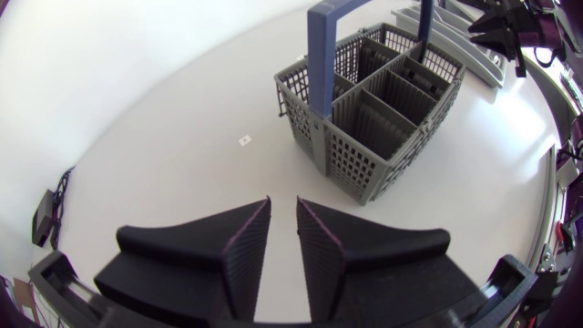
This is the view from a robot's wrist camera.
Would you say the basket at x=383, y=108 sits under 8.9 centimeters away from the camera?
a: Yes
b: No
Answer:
b
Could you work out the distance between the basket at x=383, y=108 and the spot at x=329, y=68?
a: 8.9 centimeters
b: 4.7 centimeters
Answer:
a
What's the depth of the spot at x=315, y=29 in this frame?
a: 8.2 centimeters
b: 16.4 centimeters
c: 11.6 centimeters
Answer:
c
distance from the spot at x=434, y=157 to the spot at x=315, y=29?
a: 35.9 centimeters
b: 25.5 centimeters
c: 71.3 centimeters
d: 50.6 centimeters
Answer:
b
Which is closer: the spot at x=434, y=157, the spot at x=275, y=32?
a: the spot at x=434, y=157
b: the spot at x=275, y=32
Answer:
a
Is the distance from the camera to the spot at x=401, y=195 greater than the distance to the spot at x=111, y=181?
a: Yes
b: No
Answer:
b
